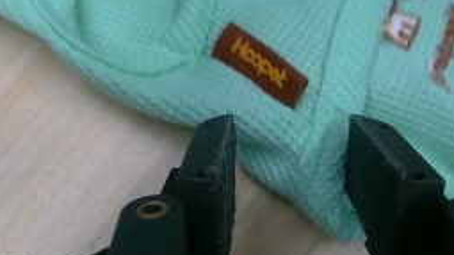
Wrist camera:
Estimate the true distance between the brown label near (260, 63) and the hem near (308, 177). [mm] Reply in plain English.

It comes to 31 mm.

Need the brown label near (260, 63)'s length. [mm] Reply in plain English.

I make the brown label near (260, 63) about 26 mm.

